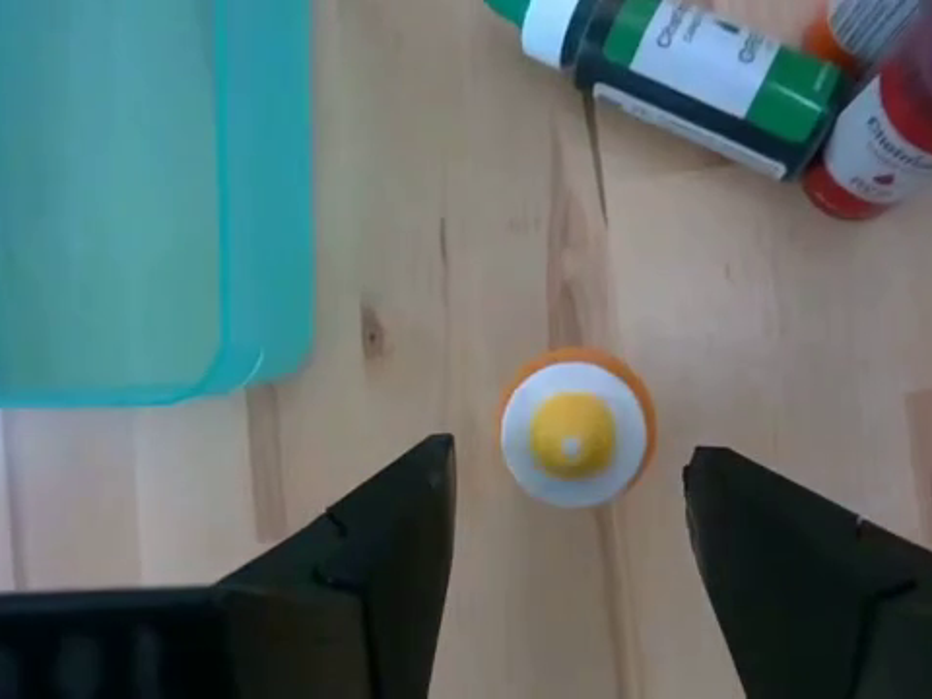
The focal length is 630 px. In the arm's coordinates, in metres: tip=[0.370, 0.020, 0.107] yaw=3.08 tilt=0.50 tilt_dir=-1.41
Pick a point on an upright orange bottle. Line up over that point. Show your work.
Upright orange bottle: pixel (569, 432)
Going straight down, the gripper lands at: (577, 464)
Gap right in the image ≈ -0.001 m
Gap up in the image ≈ 0.006 m
Image right, in the arm's axes = (cos(yaw), sin(yaw)) = (cos(3.08), sin(3.08)) = (-0.998, 0.062)
Image up, in the arm's axes = (-sin(yaw), cos(yaw)) = (-0.062, -0.998)
Move = gap right * image right + gap up * image up = -0.001 * (-0.998, 0.062) + 0.006 * (-0.062, -0.998) = (0.001, -0.006) m
New position = tip + move = (0.370, 0.020) + (0.001, -0.006) = (0.371, 0.014) m
Length of the move = sqrt(0.001^2 + (-0.006)^2) = 0.006 m
Lined up already (within 0.02 m)? 0.006 < 0.02, so yes
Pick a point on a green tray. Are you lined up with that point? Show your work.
Green tray: pixel (88, 195)
Going straight down, the gripper lands at: (577, 464)
Gap right in the image ≈ -0.181 m
Gap up in the image ≈ 0.096 m
Image right, in the arm's axes = (cos(yaw), sin(yaw)) = (cos(3.08), sin(3.08)) = (-0.998, 0.062)
Image up, in the arm's axes = (-sin(yaw), cos(yaw)) = (-0.062, -0.998)
Move = gap right * image right + gap up * image up = -0.181 * (-0.998, 0.062) + 0.096 * (-0.062, -0.998) = (0.175, -0.107) m
New position = tip + move = (0.370, 0.020) + (0.175, -0.107) = (0.545, -0.087) m
Length of the move = sqrt(0.175^2 + (-0.107)^2) = 0.205 m
Lined up (within 0.02 m)? 0.205 >= 0.02, so no
